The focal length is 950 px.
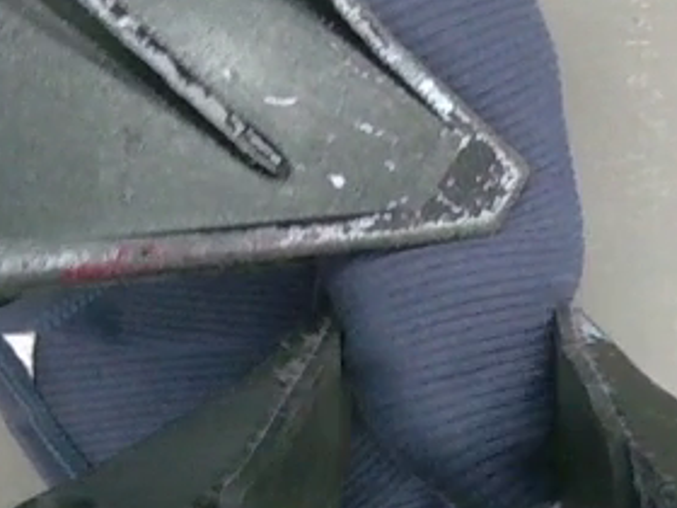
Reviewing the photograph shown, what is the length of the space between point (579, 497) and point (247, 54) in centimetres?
6.7

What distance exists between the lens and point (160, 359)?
0.189 meters

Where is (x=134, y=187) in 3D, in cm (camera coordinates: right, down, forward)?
(-2.3, -0.8, 11.1)

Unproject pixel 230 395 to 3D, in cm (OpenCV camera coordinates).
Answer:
(-1.2, 1.6, 11.0)

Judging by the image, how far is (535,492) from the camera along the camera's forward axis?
0.442 feet

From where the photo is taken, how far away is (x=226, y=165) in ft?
0.380

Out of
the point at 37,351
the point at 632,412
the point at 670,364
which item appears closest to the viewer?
the point at 632,412

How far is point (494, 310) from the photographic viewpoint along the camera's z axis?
0.429ft

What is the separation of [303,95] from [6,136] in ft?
0.116

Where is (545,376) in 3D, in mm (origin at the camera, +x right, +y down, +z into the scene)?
(30, 17, 133)

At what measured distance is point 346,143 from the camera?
12.2cm

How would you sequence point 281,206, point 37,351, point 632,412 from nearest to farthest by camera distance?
point 632,412 → point 281,206 → point 37,351

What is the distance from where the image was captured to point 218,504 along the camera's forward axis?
3.04 inches

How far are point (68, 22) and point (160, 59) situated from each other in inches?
0.42

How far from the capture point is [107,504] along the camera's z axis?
0.078m

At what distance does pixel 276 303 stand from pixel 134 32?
0.081m

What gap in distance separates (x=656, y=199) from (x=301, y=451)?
0.097 meters

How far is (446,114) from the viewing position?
127 mm

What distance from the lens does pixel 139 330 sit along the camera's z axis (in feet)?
0.620

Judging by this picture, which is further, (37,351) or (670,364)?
(37,351)

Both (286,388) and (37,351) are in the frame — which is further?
(37,351)

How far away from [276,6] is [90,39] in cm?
2.3
